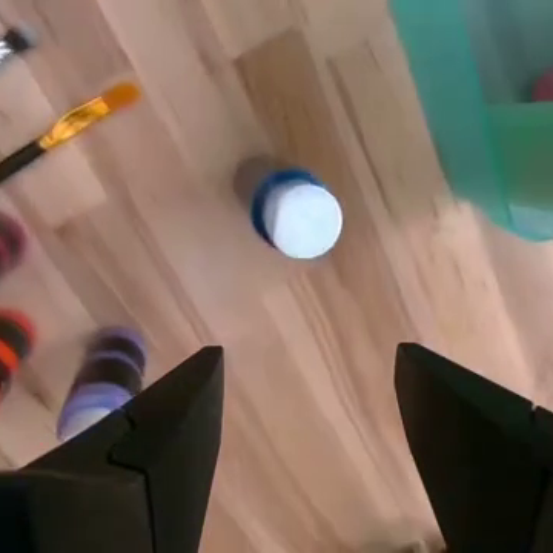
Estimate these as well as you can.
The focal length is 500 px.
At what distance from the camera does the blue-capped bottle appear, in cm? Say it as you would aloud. Eighteen centimetres.
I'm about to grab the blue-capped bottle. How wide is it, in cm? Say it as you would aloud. Three centimetres.
